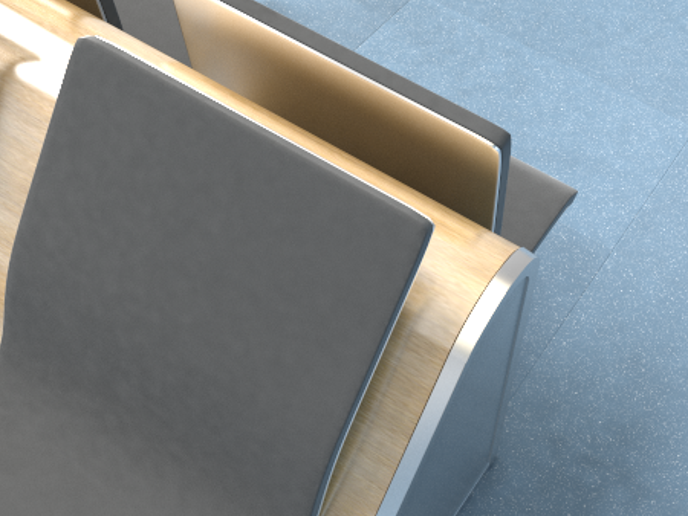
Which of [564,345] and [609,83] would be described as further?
[609,83]

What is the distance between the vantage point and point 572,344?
102 inches

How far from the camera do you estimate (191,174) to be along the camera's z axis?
158 cm

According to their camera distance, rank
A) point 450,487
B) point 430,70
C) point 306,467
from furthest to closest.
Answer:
1. point 430,70
2. point 450,487
3. point 306,467

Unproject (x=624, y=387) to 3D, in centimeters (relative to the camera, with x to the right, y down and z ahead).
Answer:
(52, 24, 255)

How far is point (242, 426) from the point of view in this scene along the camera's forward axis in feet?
5.43

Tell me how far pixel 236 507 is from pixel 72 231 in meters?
0.41

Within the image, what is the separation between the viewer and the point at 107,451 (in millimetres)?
1792

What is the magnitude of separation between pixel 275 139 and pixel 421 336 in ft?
0.93

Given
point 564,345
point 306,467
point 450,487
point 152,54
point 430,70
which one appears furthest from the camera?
point 430,70

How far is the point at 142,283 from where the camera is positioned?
165cm

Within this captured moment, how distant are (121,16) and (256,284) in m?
1.00

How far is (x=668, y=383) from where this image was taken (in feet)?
8.44

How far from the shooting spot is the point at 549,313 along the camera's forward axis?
2643mm

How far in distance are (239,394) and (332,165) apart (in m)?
0.31

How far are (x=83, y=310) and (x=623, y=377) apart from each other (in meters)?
1.21

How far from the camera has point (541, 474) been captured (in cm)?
239

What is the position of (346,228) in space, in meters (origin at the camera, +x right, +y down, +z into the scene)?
(0.00, -0.03, 1.51)

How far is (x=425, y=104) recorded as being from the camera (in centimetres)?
162

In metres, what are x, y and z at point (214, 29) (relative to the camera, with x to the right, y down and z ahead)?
(-0.17, -0.30, 1.76)

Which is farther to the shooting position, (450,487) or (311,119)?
(450,487)

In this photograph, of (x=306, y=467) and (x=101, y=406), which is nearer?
(x=306, y=467)

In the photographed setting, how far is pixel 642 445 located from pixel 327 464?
102cm
